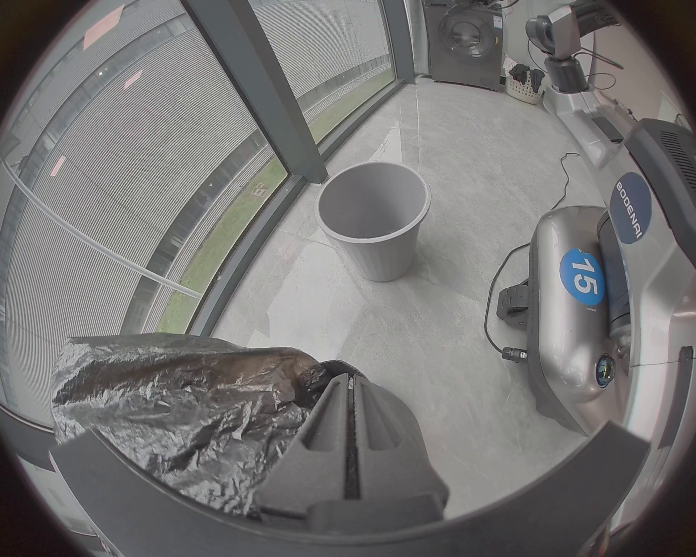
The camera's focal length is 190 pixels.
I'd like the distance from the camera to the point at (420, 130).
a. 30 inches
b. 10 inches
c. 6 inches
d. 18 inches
a. 30 inches
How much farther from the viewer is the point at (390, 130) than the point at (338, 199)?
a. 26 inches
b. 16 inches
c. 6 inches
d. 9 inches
b. 16 inches
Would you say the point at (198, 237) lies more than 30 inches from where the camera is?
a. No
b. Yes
a. No
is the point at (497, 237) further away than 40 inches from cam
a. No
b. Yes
a. No
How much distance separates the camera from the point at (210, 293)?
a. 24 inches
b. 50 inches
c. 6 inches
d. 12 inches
a. 24 inches
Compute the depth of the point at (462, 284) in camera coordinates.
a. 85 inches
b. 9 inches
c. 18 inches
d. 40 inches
c. 18 inches
